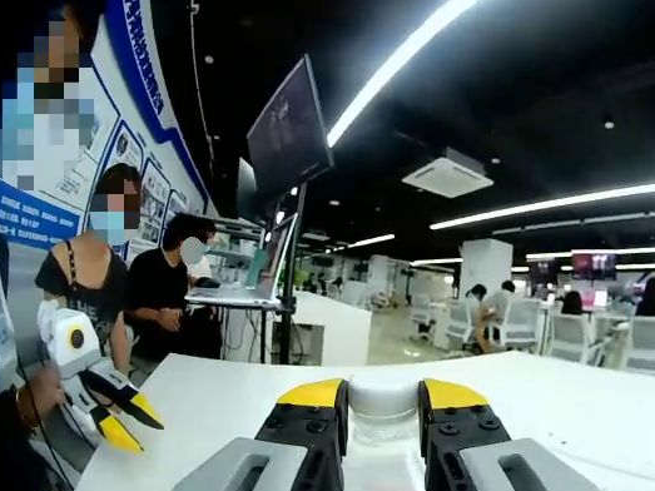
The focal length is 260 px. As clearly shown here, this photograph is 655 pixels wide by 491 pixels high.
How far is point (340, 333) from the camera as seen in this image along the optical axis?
2087 mm

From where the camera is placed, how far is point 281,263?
722 millimetres

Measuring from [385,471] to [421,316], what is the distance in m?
4.743

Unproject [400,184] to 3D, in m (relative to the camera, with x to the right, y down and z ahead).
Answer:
(1.155, -1.003, 4.161)

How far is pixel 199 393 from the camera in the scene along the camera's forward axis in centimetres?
38.5

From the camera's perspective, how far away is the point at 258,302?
0.699 m

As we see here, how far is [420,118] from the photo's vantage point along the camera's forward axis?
2579mm

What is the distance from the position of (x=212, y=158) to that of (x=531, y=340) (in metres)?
5.434

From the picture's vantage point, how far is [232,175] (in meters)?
4.816

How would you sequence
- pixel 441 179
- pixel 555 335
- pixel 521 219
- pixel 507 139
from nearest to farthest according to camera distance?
pixel 555 335 → pixel 507 139 → pixel 441 179 → pixel 521 219

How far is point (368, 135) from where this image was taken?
3.152 metres

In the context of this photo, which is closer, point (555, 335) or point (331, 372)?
point (331, 372)

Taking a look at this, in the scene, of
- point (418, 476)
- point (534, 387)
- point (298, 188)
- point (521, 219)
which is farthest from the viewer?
point (521, 219)

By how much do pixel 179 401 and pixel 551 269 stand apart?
3.719 m

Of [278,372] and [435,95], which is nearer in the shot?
[278,372]

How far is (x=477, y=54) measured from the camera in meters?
1.518

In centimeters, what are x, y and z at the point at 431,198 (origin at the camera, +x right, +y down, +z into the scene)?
(176.3, -83.4, 431.0)

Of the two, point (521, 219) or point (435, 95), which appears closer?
point (435, 95)

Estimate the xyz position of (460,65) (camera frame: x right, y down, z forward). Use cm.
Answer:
(103.6, -160.1, 171.5)

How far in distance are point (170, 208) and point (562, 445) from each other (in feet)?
13.702

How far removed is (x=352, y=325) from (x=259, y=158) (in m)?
1.537

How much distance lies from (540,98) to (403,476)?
2.860m

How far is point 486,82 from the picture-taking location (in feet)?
5.785
